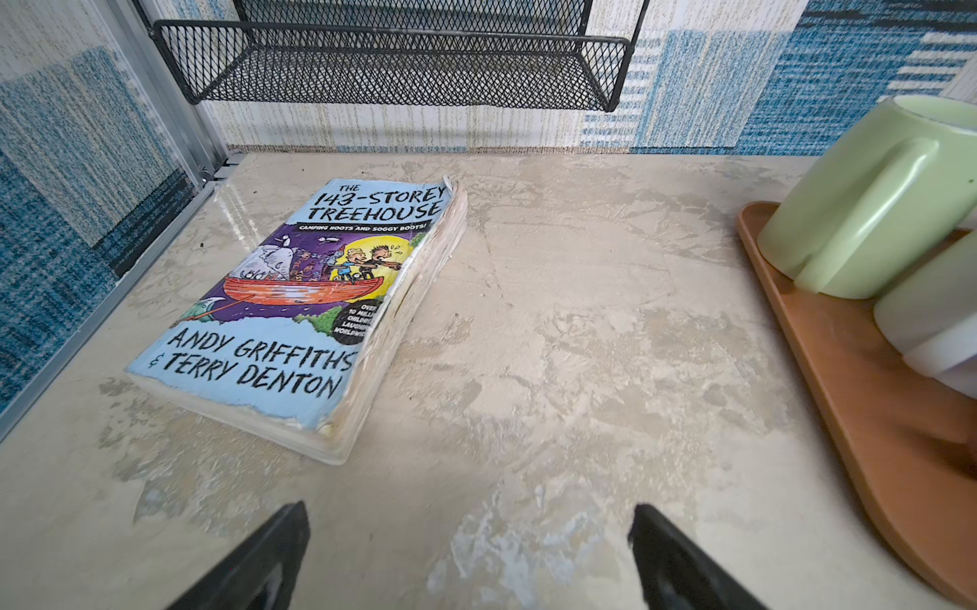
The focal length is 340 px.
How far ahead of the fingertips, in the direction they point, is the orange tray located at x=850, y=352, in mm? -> About 113 millimetres, forward only.
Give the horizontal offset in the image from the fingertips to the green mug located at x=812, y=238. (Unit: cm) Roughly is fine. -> Approximately 24 centimetres to the right.
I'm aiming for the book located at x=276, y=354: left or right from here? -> It's left for the book located at x=276, y=354.
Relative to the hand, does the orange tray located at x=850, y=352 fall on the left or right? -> Right.
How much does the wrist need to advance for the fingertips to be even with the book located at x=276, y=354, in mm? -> 85 millimetres in the pointing direction.
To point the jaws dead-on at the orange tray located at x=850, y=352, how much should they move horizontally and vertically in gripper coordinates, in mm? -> The gripper should go 243 millimetres to the right and 39 millimetres down.
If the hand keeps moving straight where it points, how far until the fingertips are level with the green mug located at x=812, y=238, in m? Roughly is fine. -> Around 0.16 metres to go.
